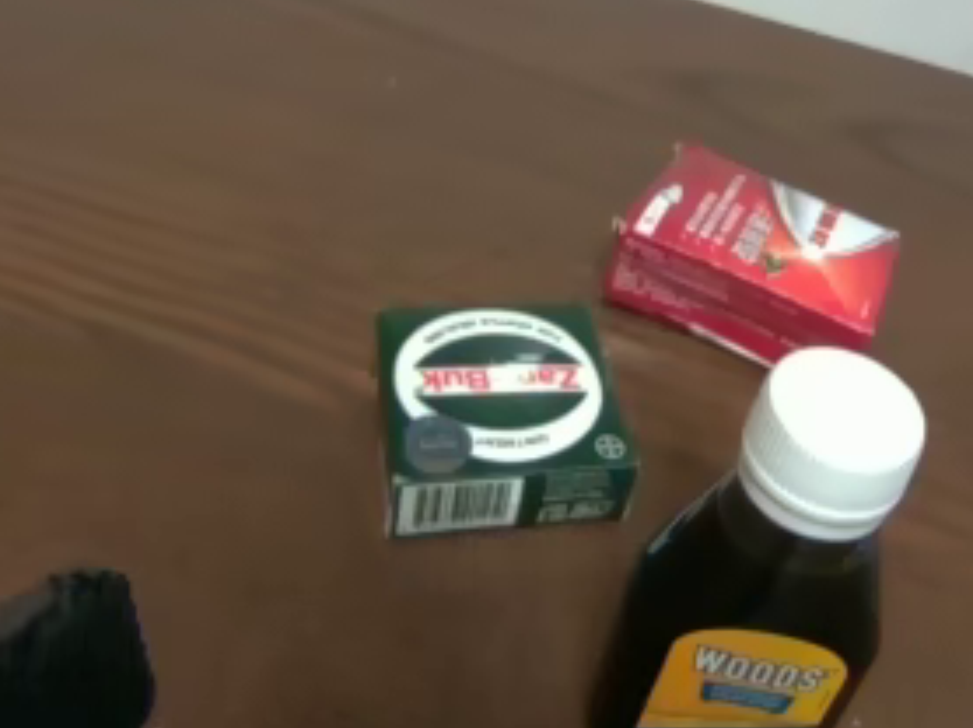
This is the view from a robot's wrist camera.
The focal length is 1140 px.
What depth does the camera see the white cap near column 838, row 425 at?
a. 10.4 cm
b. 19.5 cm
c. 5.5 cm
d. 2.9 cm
b. 19.5 cm
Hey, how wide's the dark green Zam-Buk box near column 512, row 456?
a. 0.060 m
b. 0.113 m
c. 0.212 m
a. 0.060 m
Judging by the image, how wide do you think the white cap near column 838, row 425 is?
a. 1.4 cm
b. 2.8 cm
b. 2.8 cm
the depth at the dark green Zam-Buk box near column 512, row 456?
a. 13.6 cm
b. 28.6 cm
b. 28.6 cm
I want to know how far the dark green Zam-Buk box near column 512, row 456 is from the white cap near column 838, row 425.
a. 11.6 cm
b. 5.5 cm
a. 11.6 cm
